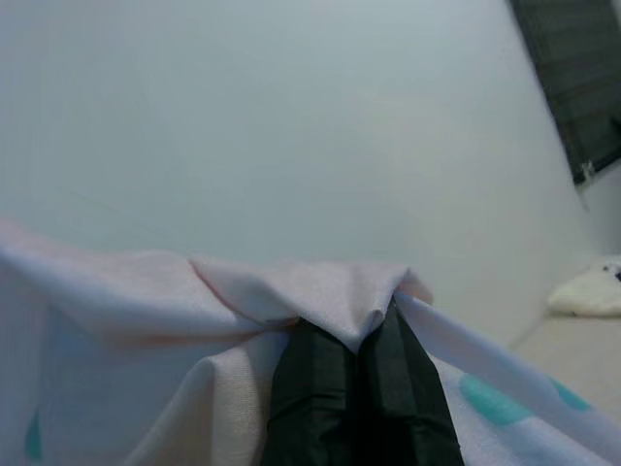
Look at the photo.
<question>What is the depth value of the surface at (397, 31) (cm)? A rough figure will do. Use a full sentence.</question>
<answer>The depth of the surface at (397, 31) is 85 centimeters.</answer>
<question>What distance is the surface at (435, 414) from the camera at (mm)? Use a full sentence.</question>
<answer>Along the camera's viewing axis, the surface at (435, 414) is 64 millimeters out.</answer>
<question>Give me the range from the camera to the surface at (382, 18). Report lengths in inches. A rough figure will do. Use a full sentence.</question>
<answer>Relative to the camera, the surface at (382, 18) sits at a depth of 33 inches.</answer>
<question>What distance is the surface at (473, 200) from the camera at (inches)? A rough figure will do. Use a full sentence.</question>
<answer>From the viewpoint of this photo, the surface at (473, 200) is 36 inches away.</answer>
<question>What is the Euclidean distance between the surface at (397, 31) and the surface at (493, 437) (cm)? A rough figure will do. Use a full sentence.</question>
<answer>Between the surface at (397, 31) and the surface at (493, 437), the distance is 91 centimeters.</answer>
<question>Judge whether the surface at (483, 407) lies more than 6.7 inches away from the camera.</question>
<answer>nope</answer>
